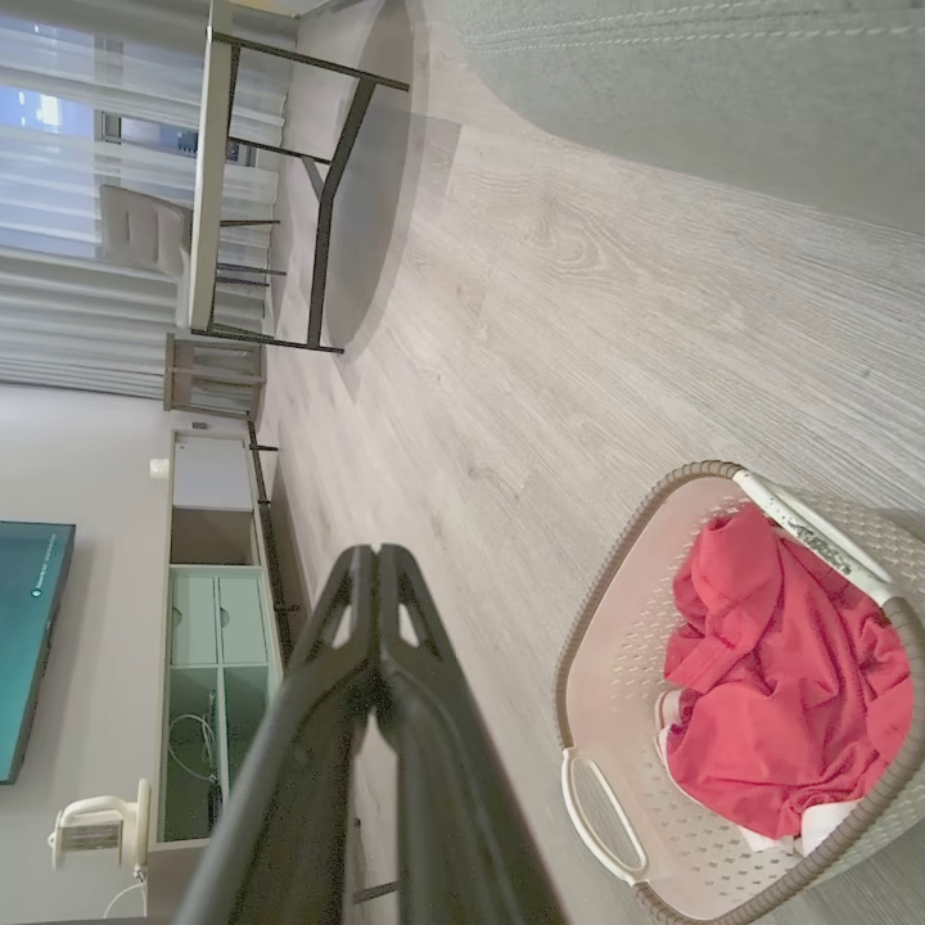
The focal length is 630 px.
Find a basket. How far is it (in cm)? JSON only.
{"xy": [667, 845], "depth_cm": 46.0}
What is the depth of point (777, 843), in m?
0.44
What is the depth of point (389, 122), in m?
1.66
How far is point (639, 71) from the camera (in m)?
0.26
